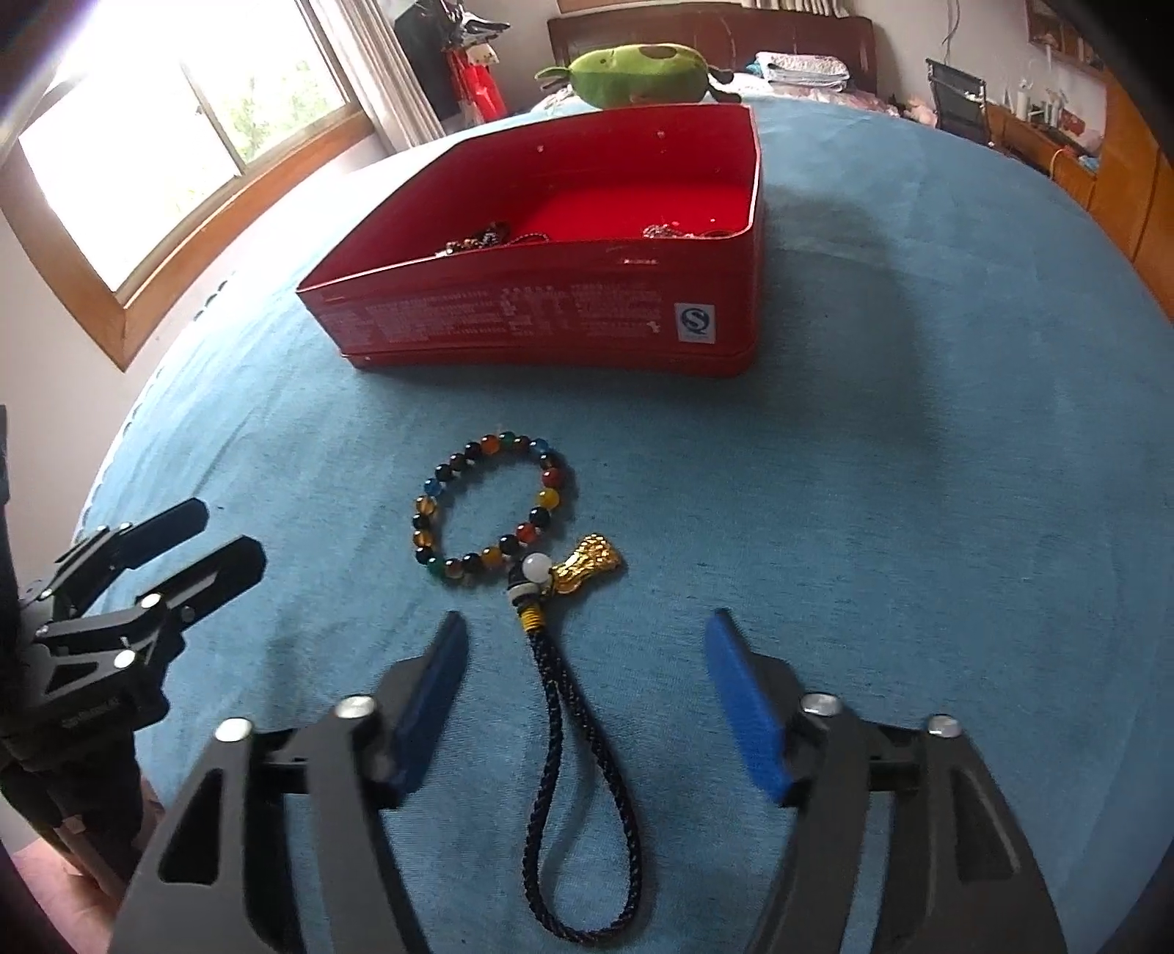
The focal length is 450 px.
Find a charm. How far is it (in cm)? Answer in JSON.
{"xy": [593, 558], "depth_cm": 15.8}
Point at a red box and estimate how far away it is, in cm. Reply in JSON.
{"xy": [601, 293], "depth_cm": 16.2}
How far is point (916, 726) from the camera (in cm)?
10.5
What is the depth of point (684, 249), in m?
0.133
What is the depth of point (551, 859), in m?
0.114
